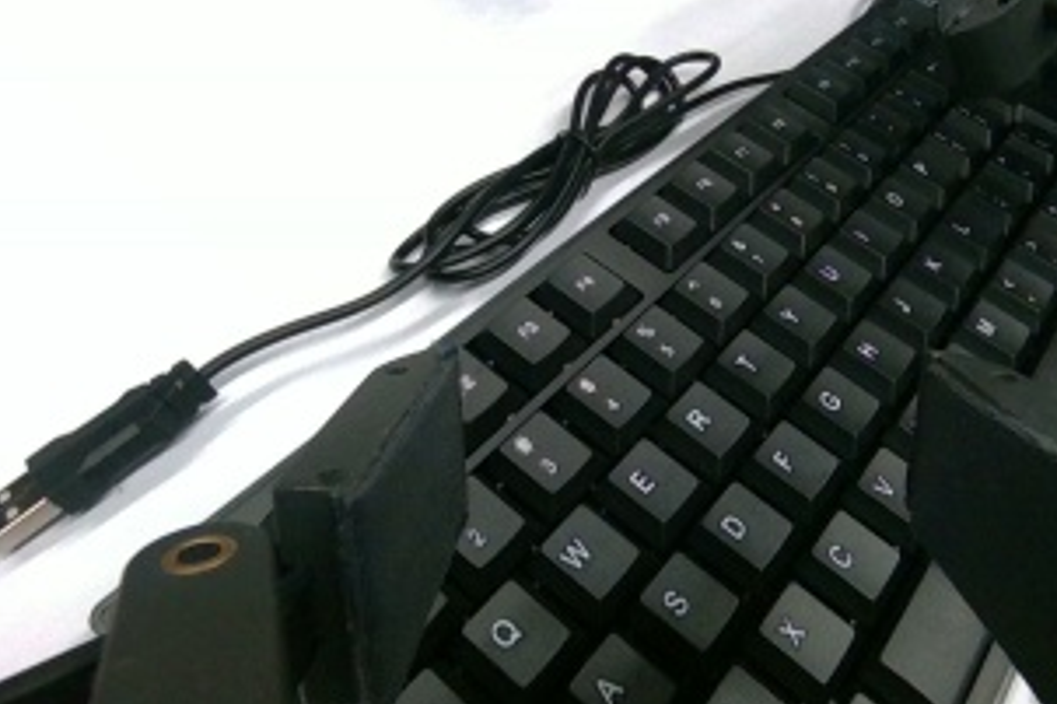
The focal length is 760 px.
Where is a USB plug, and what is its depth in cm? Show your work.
Pixel: (85, 464)
Opposite edges: (78, 433), (112, 486)
Span in pixels = √((112 − 78)² + (486 − 433)²) = 63 px
Physical span ≈ 1.2 cm
Depth = focal length × physical span / span in pixels = 760 × 1.2 / 63 = 14.5 cm
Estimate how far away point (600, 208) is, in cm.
22.0
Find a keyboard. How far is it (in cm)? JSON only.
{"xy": [698, 618], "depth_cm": 13.2}
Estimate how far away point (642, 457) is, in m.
0.149
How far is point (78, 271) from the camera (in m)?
0.184
